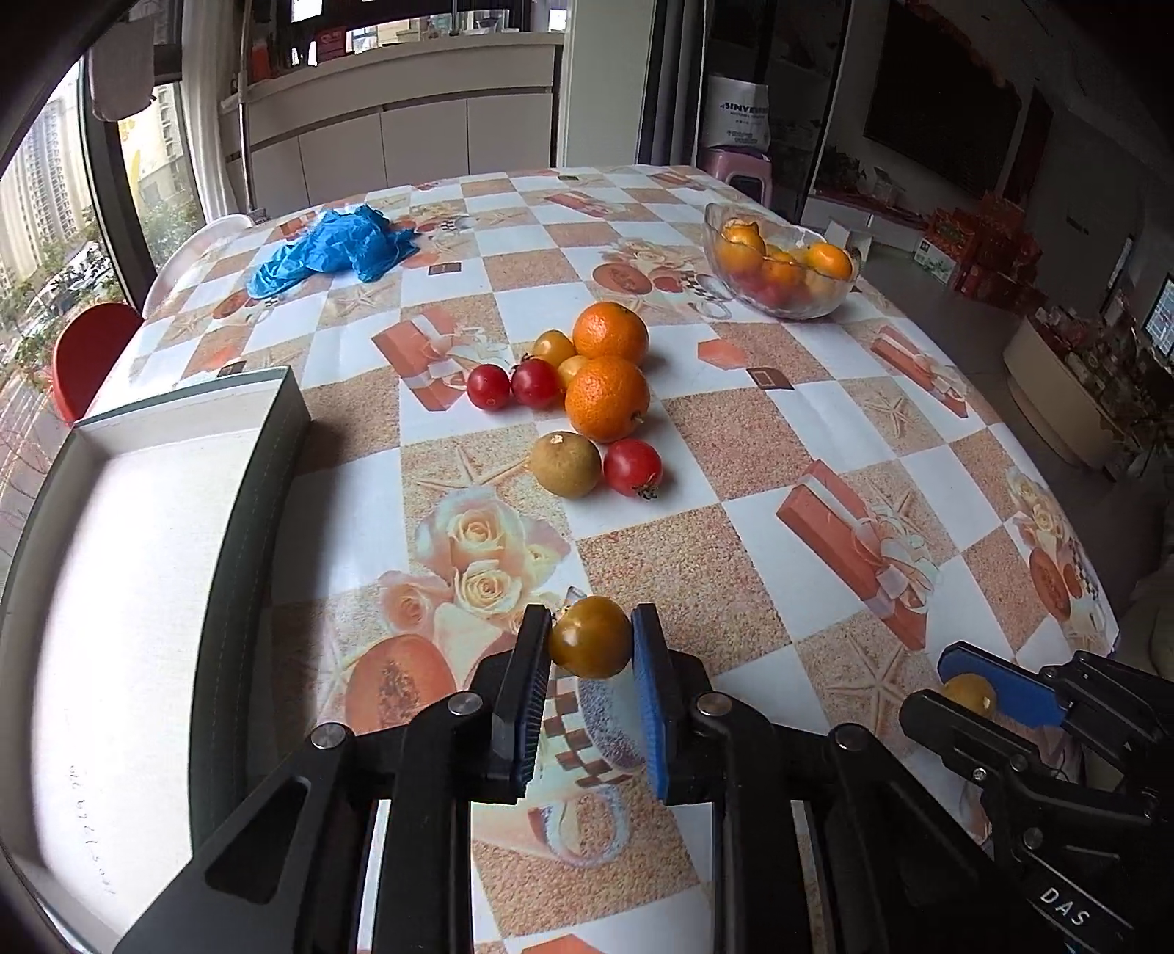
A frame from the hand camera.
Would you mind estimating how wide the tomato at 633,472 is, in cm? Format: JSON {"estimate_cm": 2.3}
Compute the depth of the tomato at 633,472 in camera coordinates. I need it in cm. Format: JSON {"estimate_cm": 17.2}
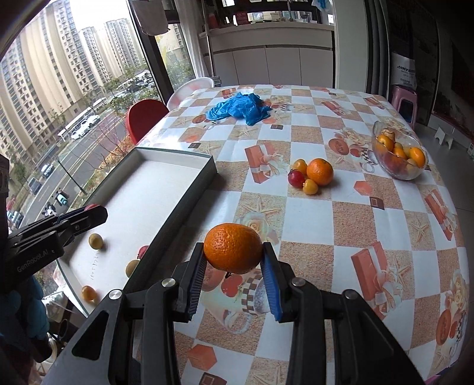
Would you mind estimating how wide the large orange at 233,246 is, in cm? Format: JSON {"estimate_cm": 3.6}
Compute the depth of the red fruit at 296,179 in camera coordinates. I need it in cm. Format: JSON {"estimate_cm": 23.3}
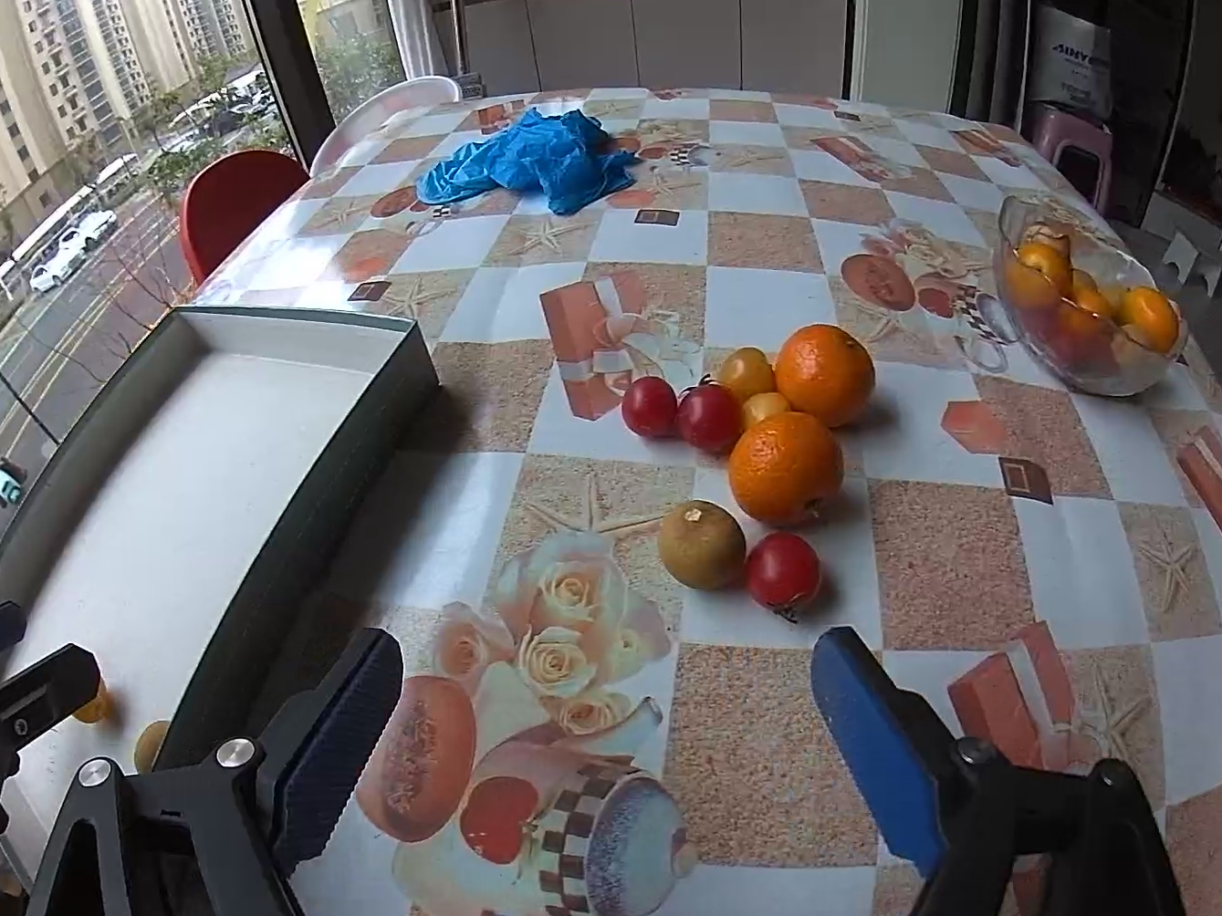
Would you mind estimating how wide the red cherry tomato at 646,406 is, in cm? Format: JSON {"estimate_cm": 2.0}
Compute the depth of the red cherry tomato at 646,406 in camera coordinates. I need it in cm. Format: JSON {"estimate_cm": 19.6}
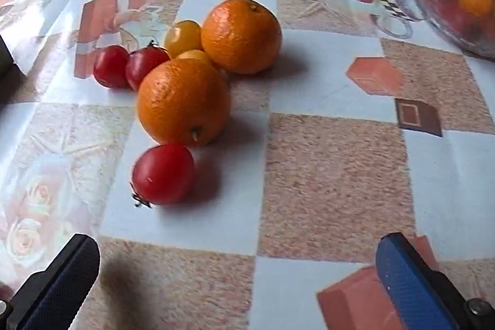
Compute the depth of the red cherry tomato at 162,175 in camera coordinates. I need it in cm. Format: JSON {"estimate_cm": 11.3}
